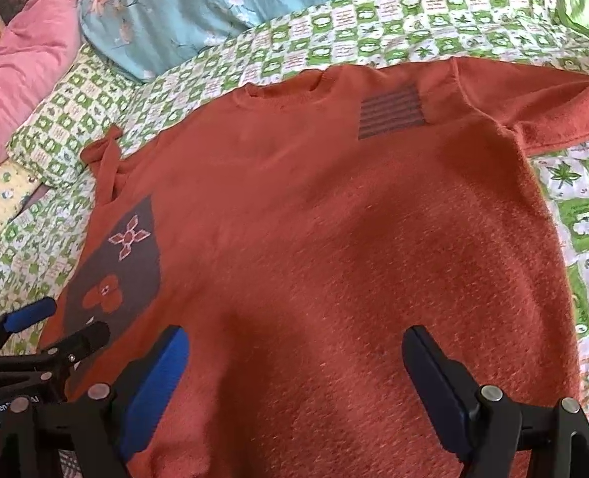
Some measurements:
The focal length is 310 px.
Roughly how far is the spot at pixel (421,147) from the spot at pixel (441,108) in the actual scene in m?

0.064 m

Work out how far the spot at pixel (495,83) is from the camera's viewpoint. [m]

0.247 m

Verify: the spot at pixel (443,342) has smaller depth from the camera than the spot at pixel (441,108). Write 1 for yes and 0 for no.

1

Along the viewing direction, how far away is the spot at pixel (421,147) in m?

0.227 m

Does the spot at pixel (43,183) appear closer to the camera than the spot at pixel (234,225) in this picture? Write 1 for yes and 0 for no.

0

